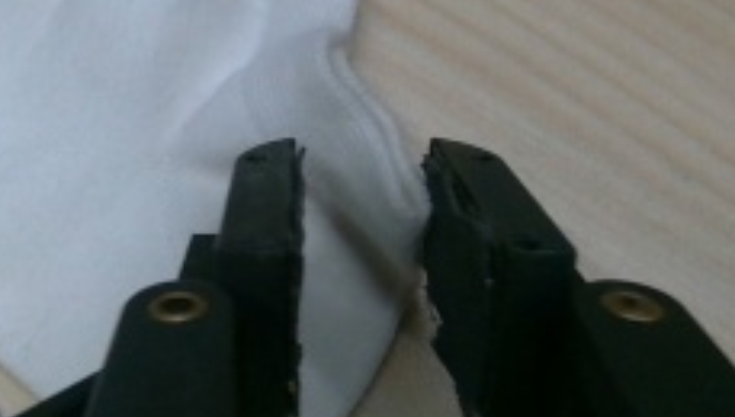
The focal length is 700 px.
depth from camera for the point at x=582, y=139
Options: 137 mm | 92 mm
137 mm
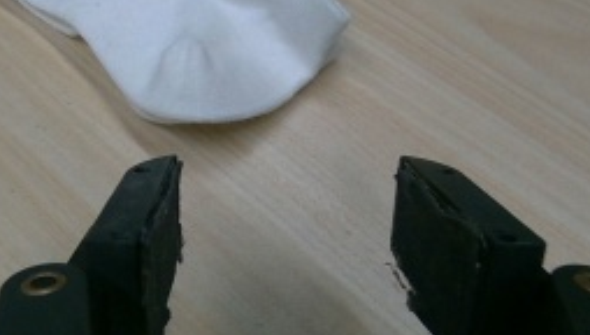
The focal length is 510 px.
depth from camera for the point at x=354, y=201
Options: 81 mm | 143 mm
143 mm
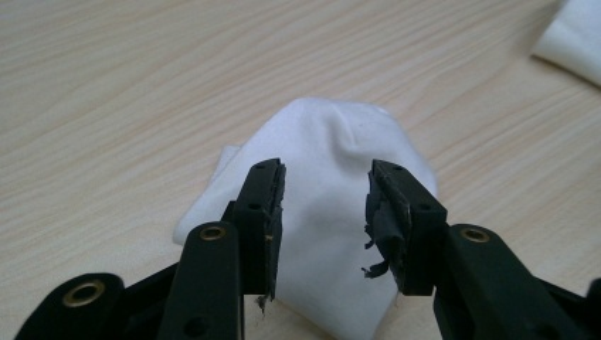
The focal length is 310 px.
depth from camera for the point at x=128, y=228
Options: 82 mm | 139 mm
139 mm
